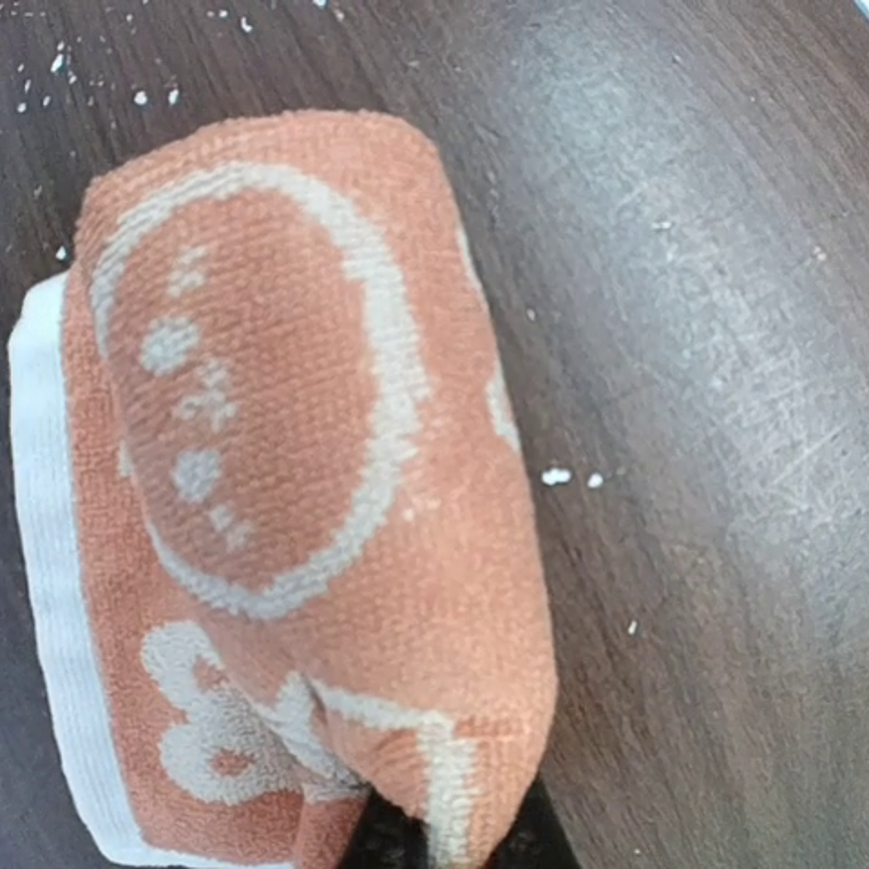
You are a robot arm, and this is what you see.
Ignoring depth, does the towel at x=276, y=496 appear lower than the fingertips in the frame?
no

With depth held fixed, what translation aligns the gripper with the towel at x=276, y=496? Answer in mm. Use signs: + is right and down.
(-19, -57)

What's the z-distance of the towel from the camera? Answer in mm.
62

